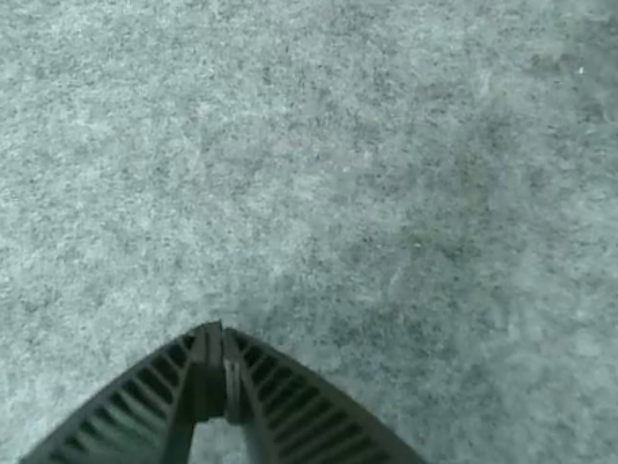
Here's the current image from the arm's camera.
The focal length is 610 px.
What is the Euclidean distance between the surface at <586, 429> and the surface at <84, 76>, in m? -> About 0.178 m
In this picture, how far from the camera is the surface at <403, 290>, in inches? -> About 6.8 in
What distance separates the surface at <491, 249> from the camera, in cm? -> About 17.6 cm
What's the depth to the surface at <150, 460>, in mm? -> About 86 mm
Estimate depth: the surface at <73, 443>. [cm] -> About 8.8 cm
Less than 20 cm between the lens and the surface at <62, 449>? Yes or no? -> Yes
